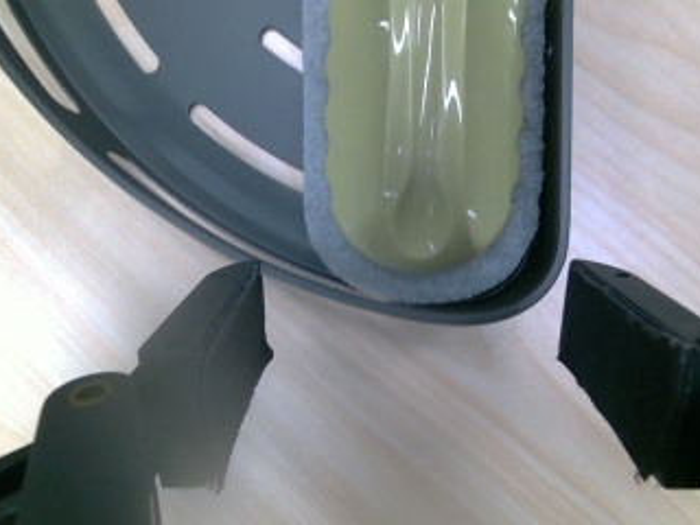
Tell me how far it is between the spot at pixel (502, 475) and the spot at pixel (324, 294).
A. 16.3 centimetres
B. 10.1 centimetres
B.
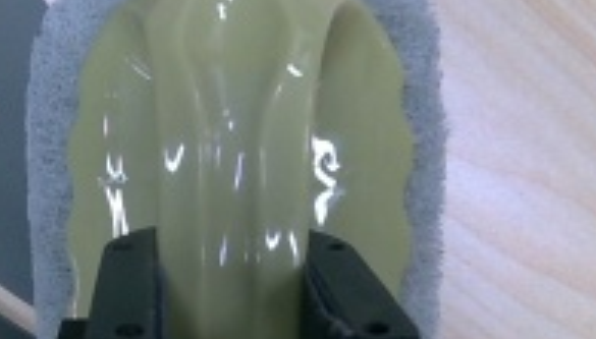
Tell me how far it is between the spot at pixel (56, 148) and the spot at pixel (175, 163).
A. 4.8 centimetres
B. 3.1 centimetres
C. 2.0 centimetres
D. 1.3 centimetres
A.
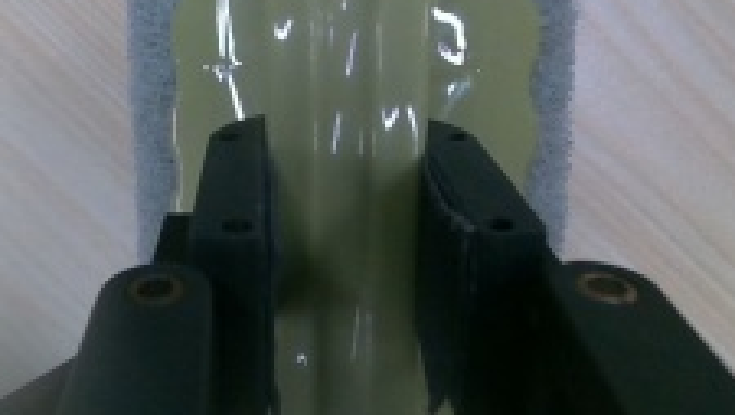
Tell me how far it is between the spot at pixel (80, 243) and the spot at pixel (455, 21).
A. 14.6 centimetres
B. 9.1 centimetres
A.
